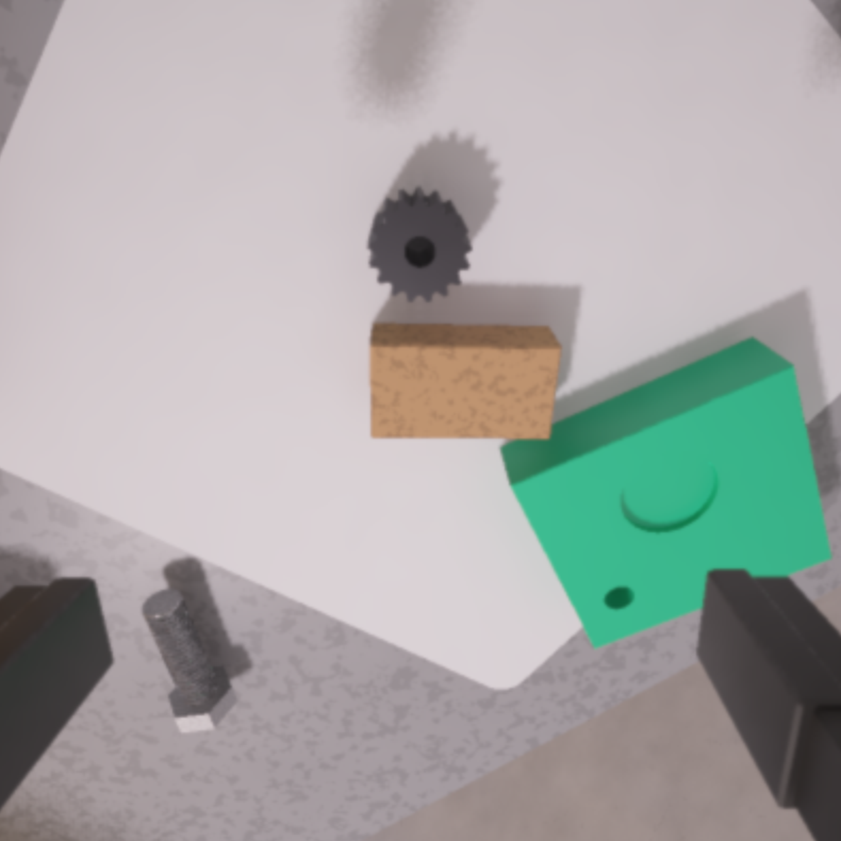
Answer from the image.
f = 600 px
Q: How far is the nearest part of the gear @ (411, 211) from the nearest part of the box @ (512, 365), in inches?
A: 0.6
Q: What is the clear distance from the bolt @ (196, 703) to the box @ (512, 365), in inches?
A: 4.5
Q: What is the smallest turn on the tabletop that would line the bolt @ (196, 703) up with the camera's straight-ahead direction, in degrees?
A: 4
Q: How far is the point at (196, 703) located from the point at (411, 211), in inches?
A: 9.1
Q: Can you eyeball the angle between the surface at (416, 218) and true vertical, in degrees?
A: 88
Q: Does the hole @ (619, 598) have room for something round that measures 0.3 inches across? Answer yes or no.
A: yes
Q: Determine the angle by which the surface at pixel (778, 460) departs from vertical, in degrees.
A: 90
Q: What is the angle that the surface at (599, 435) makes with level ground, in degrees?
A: 89
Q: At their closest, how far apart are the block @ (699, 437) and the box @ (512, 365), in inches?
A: 0.3
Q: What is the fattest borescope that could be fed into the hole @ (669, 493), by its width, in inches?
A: 1.5
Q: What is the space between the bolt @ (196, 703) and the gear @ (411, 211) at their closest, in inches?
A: 6.2
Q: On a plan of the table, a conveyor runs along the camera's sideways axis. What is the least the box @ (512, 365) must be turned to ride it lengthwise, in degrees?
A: 1
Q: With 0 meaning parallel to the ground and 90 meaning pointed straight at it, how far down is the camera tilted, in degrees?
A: 61
